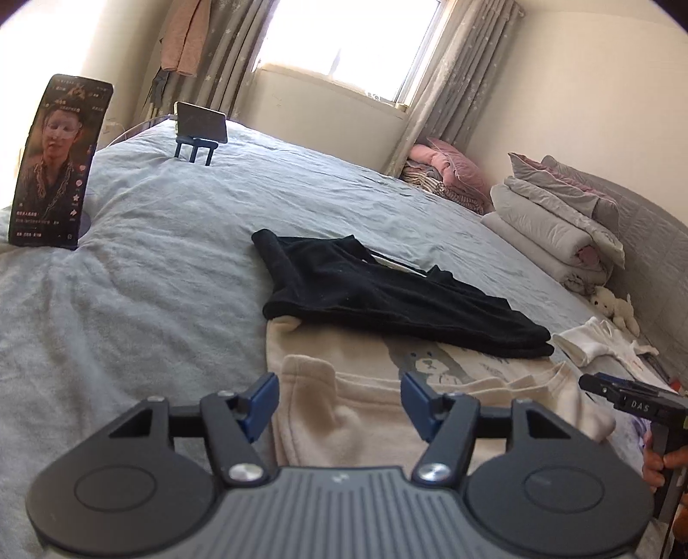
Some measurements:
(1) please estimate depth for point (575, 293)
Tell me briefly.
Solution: 42.5 inches, roughly.
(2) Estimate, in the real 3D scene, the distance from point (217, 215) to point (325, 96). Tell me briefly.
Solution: Somewhere around 89.8 inches.
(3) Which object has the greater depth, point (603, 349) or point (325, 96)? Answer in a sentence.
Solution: Point (325, 96) is deeper.
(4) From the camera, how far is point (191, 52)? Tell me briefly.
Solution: Roughly 54.9 inches.
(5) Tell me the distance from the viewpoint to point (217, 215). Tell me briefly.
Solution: Depth: 14.1 inches.
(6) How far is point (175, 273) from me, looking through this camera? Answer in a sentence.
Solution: That's 9.3 inches.
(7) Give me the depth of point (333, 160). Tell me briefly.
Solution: Maybe 52.0 inches.
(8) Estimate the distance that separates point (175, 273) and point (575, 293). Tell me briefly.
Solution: Approximately 55.1 inches.
